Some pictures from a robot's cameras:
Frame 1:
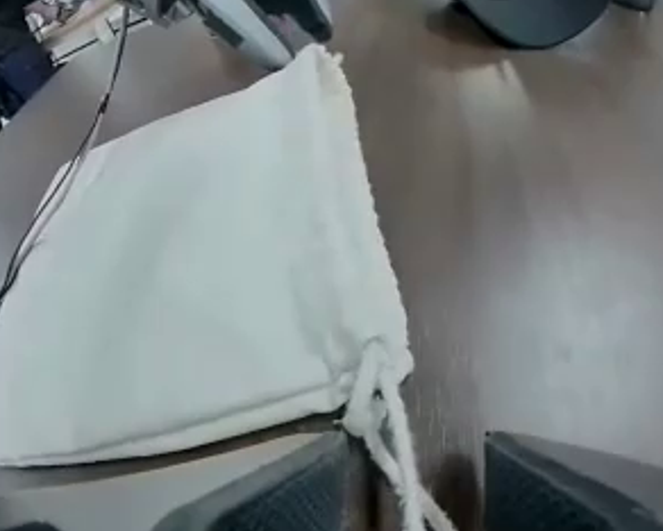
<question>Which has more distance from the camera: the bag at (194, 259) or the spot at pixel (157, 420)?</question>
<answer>The bag at (194, 259) is more distant.</answer>
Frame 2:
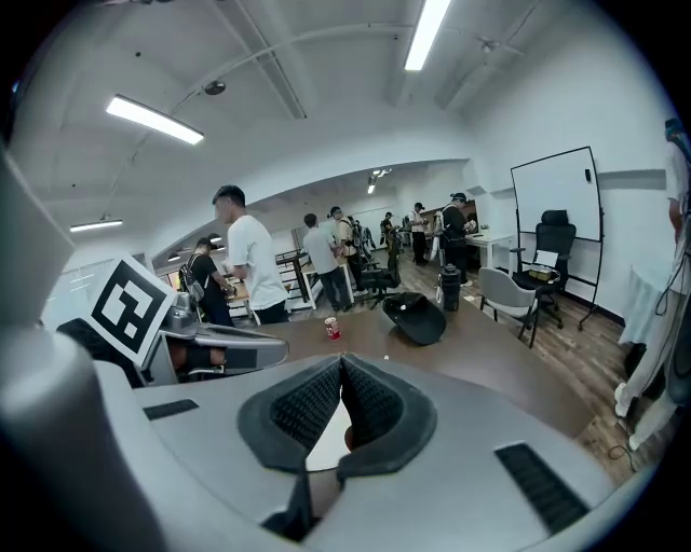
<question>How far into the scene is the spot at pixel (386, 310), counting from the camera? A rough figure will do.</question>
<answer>That's 67 cm.</answer>
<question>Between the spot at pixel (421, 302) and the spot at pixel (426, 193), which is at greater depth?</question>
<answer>That's the spot at pixel (426, 193).</answer>
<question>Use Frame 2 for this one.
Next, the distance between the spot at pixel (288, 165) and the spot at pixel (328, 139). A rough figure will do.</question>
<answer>The distance is about 78 cm.</answer>
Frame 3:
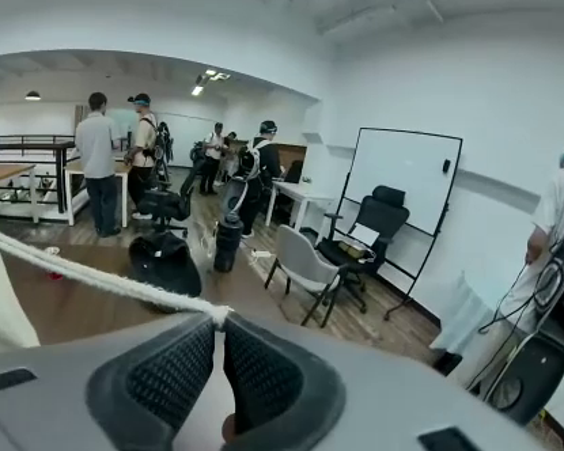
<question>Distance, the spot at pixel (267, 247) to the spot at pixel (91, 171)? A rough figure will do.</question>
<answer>I get 225 cm.</answer>
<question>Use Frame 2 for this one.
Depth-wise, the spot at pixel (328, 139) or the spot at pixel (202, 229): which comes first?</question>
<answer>Going with the spot at pixel (328, 139).</answer>
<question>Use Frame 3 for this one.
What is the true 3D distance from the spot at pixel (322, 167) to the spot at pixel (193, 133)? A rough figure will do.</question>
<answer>Somewhere around 395 cm.</answer>
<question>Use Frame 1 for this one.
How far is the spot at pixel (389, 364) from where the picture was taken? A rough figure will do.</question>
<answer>Roughly 12 cm.</answer>
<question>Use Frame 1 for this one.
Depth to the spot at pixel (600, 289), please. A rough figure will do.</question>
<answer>Depth: 12 cm.</answer>
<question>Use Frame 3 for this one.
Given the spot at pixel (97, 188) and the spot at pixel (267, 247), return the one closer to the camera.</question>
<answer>Pretty sure it's the spot at pixel (97, 188).</answer>
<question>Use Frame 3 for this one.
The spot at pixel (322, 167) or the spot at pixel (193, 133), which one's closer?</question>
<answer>The spot at pixel (322, 167) is closest.</answer>
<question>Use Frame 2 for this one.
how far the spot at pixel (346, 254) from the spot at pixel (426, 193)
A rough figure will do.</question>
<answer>Around 342 cm.</answer>
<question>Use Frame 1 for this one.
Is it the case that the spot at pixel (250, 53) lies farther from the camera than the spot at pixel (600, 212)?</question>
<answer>yes</answer>
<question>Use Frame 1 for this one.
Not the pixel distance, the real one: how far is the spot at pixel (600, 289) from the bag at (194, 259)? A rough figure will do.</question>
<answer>Somewhere around 19 cm.</answer>
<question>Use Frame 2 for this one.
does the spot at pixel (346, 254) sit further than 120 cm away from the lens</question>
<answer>yes</answer>
